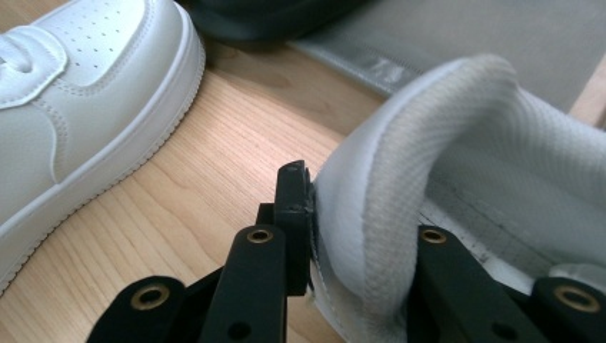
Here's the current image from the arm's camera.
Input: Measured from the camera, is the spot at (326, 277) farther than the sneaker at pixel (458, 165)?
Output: No.
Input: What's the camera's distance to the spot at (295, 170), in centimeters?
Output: 10
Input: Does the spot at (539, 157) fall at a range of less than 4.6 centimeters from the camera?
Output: No.
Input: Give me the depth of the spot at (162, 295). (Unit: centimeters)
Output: 6
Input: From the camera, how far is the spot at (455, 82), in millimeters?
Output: 76
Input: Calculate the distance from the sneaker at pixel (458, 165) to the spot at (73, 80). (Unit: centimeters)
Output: 18
